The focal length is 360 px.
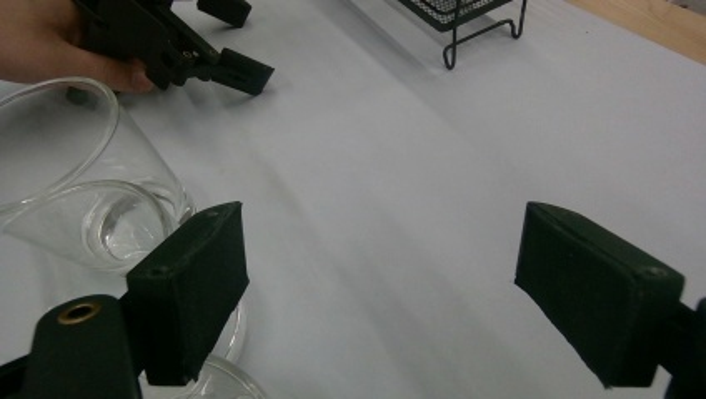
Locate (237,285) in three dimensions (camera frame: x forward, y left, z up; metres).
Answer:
(0.088, 0.028, -0.021)

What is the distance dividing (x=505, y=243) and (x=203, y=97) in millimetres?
238

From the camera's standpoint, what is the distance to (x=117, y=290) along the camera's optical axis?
0.197 metres

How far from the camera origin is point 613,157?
211 millimetres

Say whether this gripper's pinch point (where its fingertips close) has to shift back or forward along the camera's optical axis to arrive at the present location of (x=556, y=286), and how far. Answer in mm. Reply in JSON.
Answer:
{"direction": "back", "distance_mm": 29}

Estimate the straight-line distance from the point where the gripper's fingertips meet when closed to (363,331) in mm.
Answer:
85

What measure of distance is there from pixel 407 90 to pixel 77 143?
0.237 metres

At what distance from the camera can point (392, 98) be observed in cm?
25.6

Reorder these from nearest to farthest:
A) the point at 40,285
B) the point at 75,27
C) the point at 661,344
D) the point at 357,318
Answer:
the point at 661,344, the point at 357,318, the point at 40,285, the point at 75,27

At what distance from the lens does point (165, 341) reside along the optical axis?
0.214 feet

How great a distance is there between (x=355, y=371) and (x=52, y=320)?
132 mm

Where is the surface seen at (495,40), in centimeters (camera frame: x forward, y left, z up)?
(27.6, -10.9, 12.1)

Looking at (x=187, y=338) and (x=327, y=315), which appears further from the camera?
(x=327, y=315)

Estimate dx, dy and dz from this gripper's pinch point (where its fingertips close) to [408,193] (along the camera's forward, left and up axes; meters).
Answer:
(0.101, -0.024, 0.010)

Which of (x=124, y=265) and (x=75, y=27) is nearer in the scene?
(x=124, y=265)

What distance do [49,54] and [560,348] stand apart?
13.08 inches

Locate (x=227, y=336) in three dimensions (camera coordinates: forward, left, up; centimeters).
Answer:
(17.9, 6.2, -6.8)

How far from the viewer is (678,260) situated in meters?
0.177

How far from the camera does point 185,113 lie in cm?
27.2

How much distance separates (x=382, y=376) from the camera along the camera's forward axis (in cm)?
16.4

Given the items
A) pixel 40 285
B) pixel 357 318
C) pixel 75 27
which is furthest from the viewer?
pixel 75 27

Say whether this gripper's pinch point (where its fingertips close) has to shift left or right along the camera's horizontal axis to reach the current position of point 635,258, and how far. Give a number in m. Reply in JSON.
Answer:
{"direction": "right", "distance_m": 0.044}

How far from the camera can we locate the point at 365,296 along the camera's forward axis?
0.603 ft

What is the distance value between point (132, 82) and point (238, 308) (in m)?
0.191

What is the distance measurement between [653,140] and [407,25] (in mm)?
192

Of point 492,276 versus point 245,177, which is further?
point 245,177

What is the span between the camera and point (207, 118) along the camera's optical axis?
26.7 centimetres
